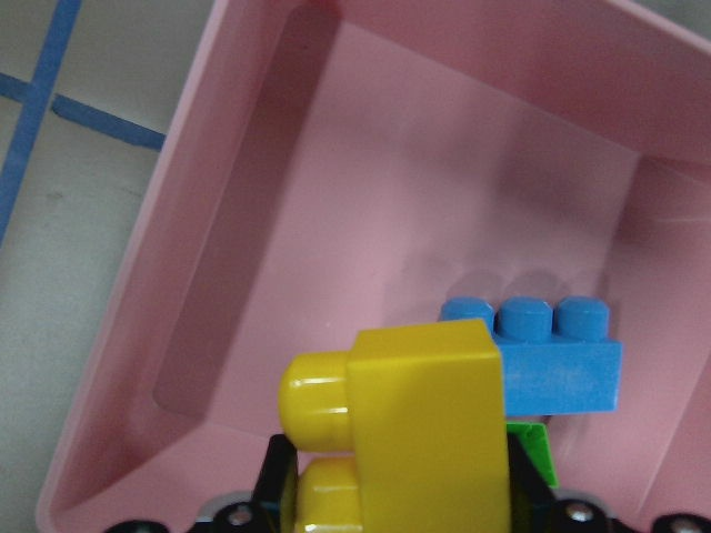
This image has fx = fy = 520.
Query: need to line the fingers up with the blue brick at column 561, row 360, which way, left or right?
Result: right
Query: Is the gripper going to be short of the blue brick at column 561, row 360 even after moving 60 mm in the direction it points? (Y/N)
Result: Y
